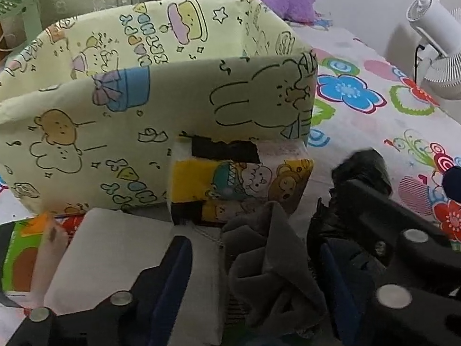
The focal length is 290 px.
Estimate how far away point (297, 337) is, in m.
0.132
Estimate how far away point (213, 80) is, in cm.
12.7
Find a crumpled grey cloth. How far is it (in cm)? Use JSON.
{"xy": [275, 273], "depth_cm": 9.7}
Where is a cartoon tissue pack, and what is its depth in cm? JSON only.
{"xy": [241, 183], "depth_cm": 14.4}
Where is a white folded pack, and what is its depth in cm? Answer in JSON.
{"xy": [99, 263], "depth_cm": 12.4}
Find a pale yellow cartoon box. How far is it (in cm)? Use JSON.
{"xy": [156, 102], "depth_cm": 13.0}
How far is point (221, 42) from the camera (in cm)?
25.4
